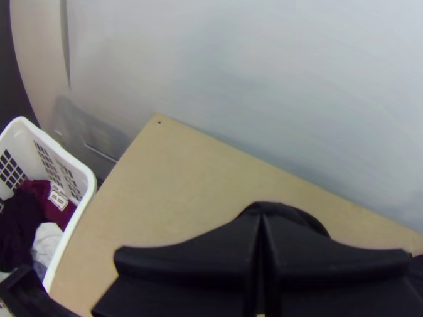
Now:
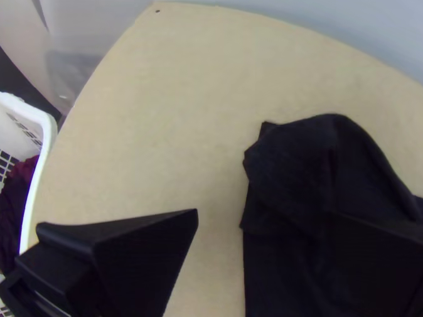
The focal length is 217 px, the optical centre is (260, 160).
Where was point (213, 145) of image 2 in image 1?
[186, 210]
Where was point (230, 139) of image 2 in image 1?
[193, 208]
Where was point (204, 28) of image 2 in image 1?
[186, 145]
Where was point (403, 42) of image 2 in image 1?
[299, 158]
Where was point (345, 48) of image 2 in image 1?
[260, 163]
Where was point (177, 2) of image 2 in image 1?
[172, 118]
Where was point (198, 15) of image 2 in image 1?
[183, 133]
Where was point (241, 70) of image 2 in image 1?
[202, 175]
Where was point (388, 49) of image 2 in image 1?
[289, 162]
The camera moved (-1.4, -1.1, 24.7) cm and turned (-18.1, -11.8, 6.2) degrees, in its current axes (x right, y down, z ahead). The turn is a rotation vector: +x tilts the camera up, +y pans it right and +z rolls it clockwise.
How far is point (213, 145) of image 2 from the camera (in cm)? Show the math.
Same point in image 1: (186, 210)
Lens distortion: too large to triangulate
Depth ≈ 17.9 cm
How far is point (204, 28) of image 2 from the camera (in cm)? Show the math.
Same point in image 1: (186, 145)
Lens distortion: too large to triangulate
Depth ≈ 22.3 cm
